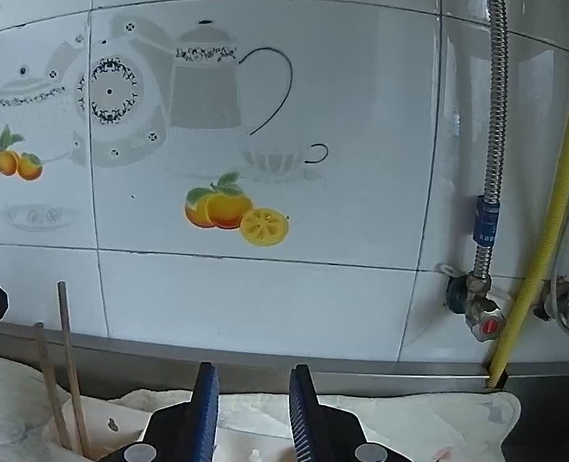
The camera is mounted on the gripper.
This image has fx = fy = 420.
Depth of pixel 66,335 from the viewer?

292 mm

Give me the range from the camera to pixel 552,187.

371 mm

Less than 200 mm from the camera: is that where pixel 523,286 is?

no

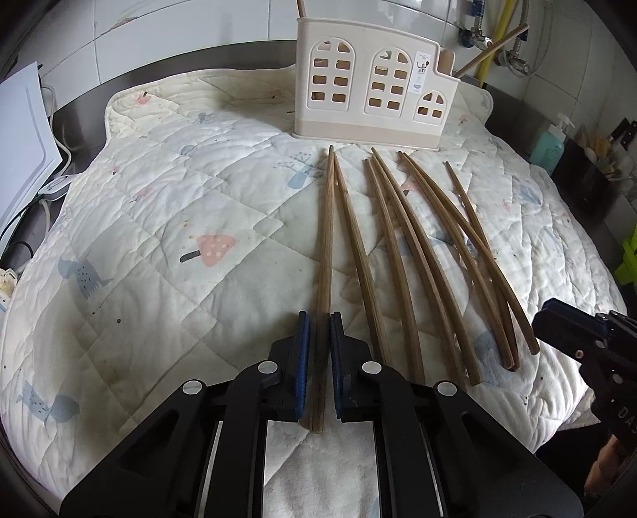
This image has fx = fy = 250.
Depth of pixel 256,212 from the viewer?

173 mm

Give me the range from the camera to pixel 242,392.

66 mm

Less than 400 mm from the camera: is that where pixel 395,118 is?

yes

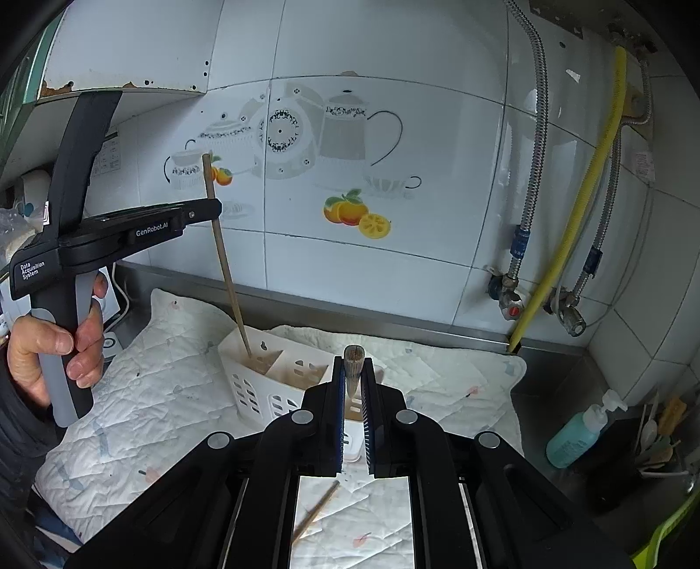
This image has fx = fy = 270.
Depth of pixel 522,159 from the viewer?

279 mm

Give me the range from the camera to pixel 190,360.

439 mm

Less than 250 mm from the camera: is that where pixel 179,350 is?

no

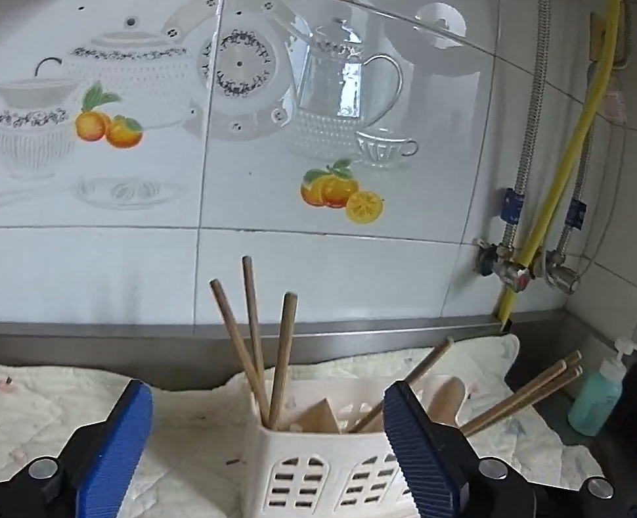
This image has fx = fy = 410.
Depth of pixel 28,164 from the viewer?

300 mm

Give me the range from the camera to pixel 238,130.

366 mm

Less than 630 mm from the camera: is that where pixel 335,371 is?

yes

